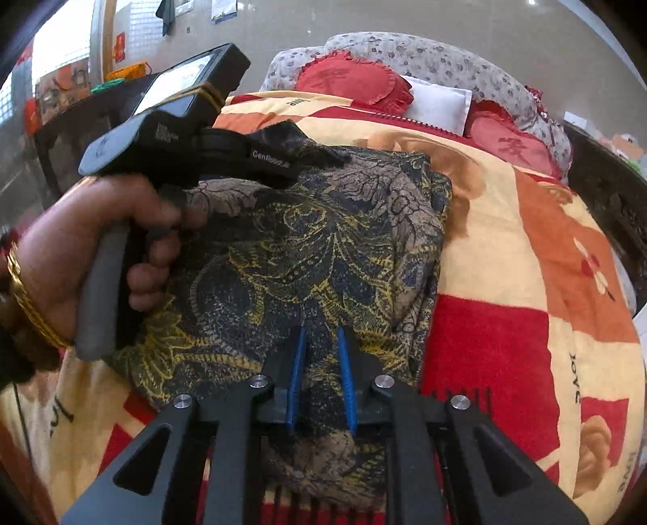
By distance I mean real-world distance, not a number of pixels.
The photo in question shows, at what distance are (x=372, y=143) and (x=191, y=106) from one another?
0.209m

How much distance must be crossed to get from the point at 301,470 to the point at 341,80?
82.6cm

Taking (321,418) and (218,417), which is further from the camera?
(321,418)

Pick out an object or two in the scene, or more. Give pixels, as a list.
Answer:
- floral bolster (445,61)

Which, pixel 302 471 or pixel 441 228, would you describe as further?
pixel 441 228

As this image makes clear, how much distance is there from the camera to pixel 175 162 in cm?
9.7

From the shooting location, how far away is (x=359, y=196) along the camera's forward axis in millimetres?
175

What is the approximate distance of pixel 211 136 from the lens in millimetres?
108

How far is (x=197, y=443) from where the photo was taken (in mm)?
56

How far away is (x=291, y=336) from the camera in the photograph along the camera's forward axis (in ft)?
0.338

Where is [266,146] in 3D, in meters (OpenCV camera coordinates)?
(-0.037, -0.081, 0.145)

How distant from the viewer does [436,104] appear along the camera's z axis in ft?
1.919

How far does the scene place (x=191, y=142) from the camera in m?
0.099

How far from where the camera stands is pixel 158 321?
11.2 centimetres

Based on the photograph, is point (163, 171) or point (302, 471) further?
point (163, 171)

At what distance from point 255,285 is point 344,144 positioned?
8.28 inches

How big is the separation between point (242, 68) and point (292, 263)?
0.140m

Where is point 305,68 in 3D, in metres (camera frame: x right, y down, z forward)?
(-0.069, -0.749, 0.693)
